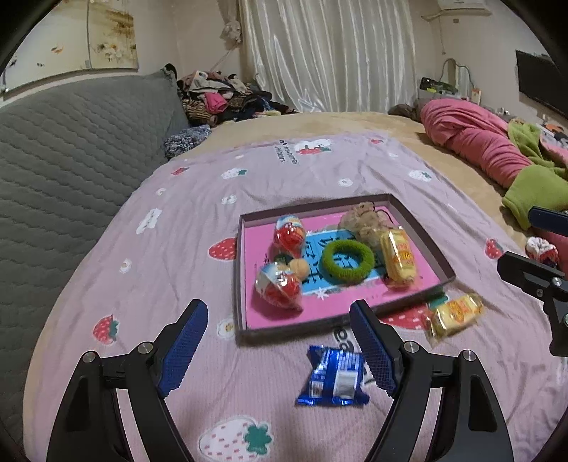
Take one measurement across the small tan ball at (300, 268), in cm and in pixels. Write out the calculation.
Real span ≈ 3.1 cm
Opposite edges: (293, 259), (307, 276)
Span in pixels = √((307 - 293)² + (276 - 259)²) = 22 px
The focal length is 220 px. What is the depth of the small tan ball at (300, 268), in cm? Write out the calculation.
Depth = focal length × real span / span in pixels = 220 × 3.1 / 22 = 31.0 cm
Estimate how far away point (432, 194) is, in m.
0.419
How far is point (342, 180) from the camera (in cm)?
49.3
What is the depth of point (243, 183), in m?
0.530
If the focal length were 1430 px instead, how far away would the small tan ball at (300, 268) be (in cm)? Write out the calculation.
Depth = focal length × real span / span in pixels = 1430 × 3.1 / 22 = 201.5 cm
